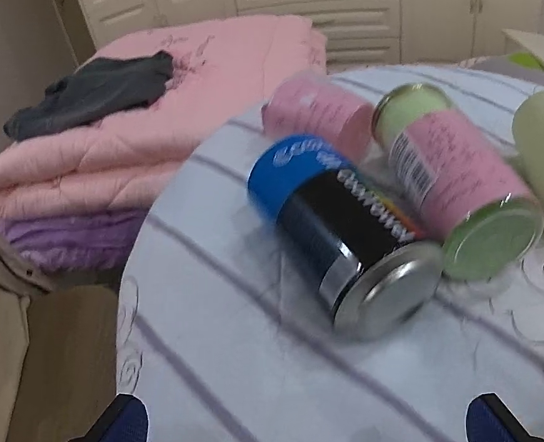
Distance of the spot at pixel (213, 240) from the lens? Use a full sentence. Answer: In camera coordinates, the spot at pixel (213, 240) has a depth of 25.8 cm.
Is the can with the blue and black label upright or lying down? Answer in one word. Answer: Lying
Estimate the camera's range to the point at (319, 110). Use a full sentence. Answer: From the lens, the point at (319, 110) is about 26.7 cm away.
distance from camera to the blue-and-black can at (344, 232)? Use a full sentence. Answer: The range from the camera to the blue-and-black can at (344, 232) is 16.8 cm.
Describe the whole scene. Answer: Several cylindrical items, including cans, sit on a white table with a rounded edge and grey stripes. Behind the table there is pink padded bedding with a dark cloth on it and something purple underneath. Pale cabinets or drawers stand along the back.
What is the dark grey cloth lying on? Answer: The dark grey cloth is lying on the pink bedding.
